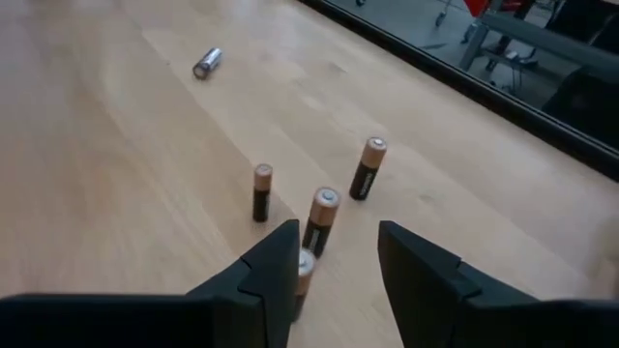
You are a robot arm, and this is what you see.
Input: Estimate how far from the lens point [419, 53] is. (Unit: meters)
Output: roughly 0.413 meters
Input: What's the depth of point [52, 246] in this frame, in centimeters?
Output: roughly 16.3 centimeters
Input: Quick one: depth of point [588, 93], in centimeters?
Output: roughly 167.9 centimeters
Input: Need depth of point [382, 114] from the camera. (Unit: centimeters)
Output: roughly 31.7 centimeters
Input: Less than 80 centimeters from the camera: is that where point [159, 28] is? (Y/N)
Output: Y
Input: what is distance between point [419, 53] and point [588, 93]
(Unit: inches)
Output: roughly 73.6 inches
